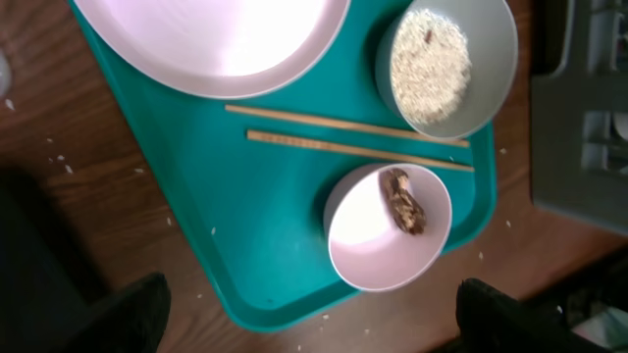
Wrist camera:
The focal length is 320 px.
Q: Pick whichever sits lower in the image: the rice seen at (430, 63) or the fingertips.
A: the fingertips
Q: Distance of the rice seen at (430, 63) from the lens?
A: about 10.9 inches
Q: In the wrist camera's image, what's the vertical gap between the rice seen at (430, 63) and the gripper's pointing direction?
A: 1.6 inches up
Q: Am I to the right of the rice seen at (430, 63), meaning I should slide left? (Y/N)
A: N
